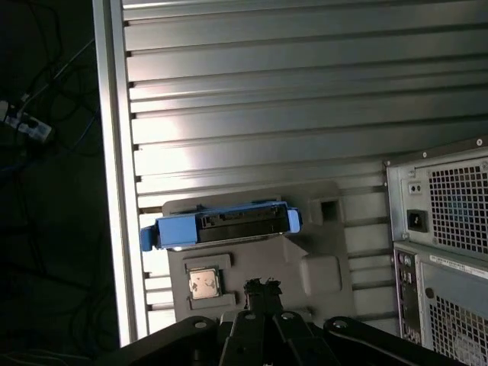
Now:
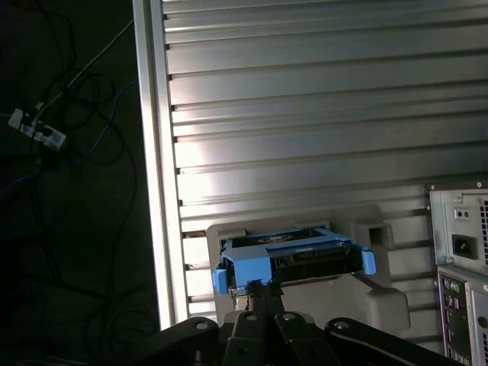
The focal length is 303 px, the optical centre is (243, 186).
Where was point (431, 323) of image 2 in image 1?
[388, 300]
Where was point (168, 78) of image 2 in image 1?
[126, 54]
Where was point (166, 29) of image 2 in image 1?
[124, 6]
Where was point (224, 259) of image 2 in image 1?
[156, 221]
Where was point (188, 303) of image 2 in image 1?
[144, 279]
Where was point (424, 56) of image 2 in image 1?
[383, 34]
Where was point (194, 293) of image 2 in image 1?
[150, 269]
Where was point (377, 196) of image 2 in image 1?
[334, 173]
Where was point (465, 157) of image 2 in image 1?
[423, 134]
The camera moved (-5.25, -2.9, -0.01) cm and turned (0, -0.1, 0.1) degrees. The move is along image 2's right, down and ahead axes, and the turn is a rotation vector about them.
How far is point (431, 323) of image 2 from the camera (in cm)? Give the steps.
Same point in image 1: (388, 300)
Lens distortion: small
Without the rotation = (388, 300) rotated by (0, 0.1, -0.1) degrees = (389, 300)
Parallax in x = 389 - 431 = -42 px
Pixels from centre = 389 - 243 = 146 px
Depth = (focal length · move right - pixels from centre · move ahead) / parallax = (303 · (-5.25) - 146 · (-0.01)) / (-42) = (-1590.75 - (-1.46)) / (-42) = -1589.29 / (-42) = 37.8 cm
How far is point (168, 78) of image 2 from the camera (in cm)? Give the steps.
Same point in image 1: (126, 54)
Lens distortion: small
Without the rotation = (126, 54) rotated by (0, 0.1, -0.1) degrees = (126, 54)
Parallax in x = 126 - 168 = -42 px
Pixels from centre = 126 - 243 = -117 px
Depth = (focal length · move right - pixels from centre · move ahead) / parallax = (303 · (-5.25) - (-117) · (-0.01)) / (-42) = (-1590.75 - 1.17) / (-42) = -1591.92 / (-42) = 37.9 cm
